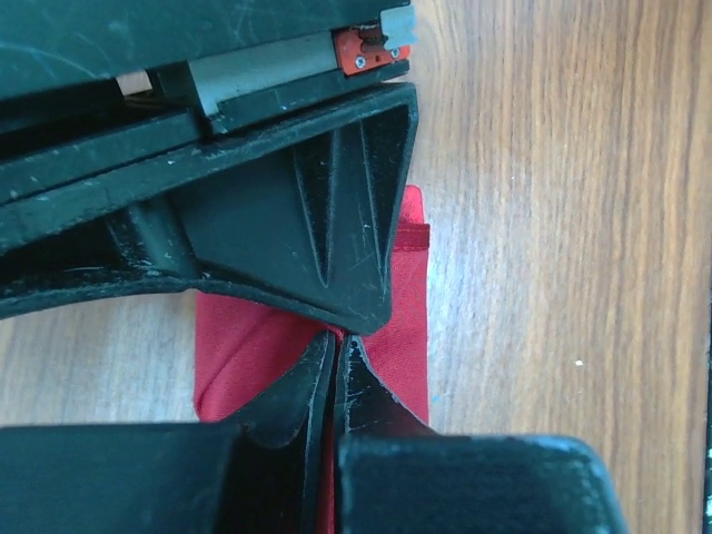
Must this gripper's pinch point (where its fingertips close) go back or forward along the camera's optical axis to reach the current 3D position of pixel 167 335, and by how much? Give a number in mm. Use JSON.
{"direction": "forward", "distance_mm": 21}

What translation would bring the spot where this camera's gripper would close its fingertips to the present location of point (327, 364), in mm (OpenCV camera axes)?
(-1, 0, -37)

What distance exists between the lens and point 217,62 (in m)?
0.07

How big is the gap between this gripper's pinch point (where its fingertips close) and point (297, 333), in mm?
26

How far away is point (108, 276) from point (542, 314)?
0.18 metres

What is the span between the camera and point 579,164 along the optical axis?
0.21 meters

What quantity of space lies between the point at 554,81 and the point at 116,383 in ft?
0.78

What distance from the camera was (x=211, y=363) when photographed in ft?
0.54

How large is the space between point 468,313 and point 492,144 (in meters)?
0.08

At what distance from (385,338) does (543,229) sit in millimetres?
96

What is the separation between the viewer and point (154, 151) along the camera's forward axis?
6.5 cm

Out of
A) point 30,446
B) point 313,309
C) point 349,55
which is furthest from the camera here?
point 313,309

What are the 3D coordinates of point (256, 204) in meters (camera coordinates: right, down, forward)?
(-0.023, -0.015, 0.095)

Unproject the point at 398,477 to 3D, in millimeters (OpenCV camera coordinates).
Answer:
(3, 15, 31)

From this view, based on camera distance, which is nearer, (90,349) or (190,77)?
(190,77)

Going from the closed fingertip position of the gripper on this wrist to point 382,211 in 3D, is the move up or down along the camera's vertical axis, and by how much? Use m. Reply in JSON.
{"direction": "up", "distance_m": 0.041}

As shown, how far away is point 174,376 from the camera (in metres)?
0.17

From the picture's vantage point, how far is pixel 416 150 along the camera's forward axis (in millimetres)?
196

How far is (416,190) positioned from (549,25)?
118 millimetres

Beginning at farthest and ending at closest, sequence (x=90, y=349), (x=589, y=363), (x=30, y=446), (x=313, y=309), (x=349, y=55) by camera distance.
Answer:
(x=589, y=363)
(x=90, y=349)
(x=313, y=309)
(x=349, y=55)
(x=30, y=446)

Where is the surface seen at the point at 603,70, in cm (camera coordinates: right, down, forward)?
(12.3, -10.2, 21.9)

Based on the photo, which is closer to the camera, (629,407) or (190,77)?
(190,77)

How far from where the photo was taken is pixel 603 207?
0.21 m

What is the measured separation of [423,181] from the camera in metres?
0.20

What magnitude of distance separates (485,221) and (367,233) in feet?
0.31

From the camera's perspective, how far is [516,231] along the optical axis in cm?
20.1
